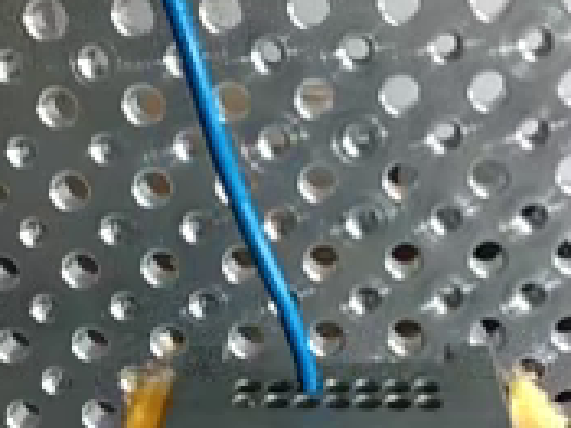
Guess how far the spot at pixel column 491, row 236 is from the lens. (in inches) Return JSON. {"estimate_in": 9.2}
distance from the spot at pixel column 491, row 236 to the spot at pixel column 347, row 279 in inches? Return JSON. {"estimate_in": 1.4}
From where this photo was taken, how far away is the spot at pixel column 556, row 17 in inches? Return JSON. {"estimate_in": 8.6}
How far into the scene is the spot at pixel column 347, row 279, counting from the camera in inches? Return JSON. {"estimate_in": 9.4}
